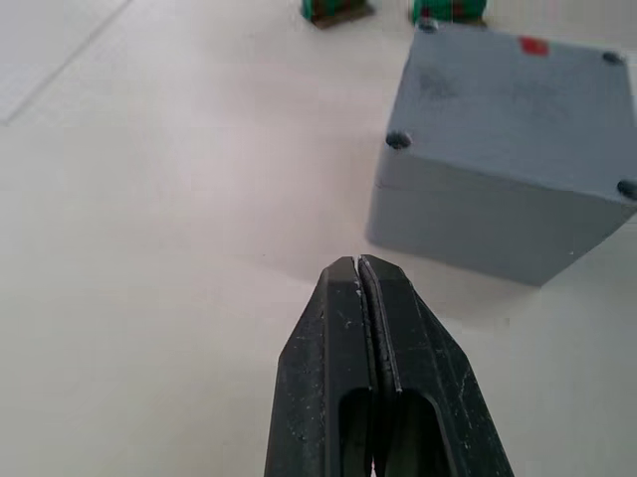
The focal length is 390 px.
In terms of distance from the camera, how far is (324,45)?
0.22 meters

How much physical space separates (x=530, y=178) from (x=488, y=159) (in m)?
0.01

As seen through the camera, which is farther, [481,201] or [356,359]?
[481,201]

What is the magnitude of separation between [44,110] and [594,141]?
23.2 centimetres

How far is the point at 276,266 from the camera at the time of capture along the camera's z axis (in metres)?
0.14

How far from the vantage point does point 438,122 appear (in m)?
0.12

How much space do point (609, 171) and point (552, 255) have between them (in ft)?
0.11

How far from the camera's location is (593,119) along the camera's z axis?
0.12 m

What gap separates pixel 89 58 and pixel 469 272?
0.22m

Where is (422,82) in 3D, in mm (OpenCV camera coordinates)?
(33, -49, 125)

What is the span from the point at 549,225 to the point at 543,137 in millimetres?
26

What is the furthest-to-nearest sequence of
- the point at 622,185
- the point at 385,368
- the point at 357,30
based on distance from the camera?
the point at 357,30 → the point at 622,185 → the point at 385,368

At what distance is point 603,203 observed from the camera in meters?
0.10

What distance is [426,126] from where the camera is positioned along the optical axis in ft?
0.38

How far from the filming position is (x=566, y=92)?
12.3 centimetres

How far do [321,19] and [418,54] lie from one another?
0.393ft

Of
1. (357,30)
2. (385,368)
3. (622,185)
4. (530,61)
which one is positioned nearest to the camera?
(385,368)

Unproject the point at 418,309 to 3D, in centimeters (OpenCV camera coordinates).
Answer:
(1.8, 1.3, 7.0)

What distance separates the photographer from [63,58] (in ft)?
0.69

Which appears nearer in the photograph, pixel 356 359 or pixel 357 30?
pixel 356 359

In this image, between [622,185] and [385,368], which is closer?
[385,368]

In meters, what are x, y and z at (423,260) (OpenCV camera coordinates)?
(0.039, 0.009, 0.148)

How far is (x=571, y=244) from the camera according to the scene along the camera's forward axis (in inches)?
4.76
